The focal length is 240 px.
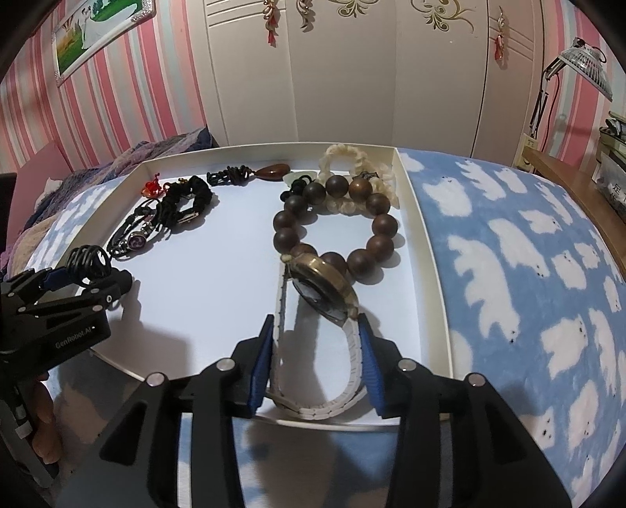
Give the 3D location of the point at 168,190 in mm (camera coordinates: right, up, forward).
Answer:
(-157, 72, 219)

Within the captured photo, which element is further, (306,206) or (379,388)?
(306,206)

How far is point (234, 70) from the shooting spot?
0.696 m

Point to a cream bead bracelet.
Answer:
[352,172]

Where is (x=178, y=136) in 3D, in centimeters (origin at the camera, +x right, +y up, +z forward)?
(-81.6, 72.6, 116.1)

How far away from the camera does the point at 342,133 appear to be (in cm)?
90.6

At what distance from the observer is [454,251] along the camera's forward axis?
170 mm

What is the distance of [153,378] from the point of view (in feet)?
0.202

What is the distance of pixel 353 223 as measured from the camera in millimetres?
193

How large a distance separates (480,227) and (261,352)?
21.2 cm

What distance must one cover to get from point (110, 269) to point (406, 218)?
24.3 cm

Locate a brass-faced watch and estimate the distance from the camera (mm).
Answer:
(324,285), 114 mm

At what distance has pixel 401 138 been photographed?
2.943 feet

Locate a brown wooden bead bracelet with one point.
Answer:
(333, 226)

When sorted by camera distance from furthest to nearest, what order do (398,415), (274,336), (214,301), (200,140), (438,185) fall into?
1. (200,140)
2. (438,185)
3. (214,301)
4. (274,336)
5. (398,415)

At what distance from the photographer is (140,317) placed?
14.2cm

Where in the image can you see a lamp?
(583, 66)

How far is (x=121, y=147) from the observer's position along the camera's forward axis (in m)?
1.406

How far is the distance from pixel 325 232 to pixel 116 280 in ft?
0.562

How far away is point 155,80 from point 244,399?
1967mm

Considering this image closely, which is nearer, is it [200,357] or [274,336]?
[274,336]
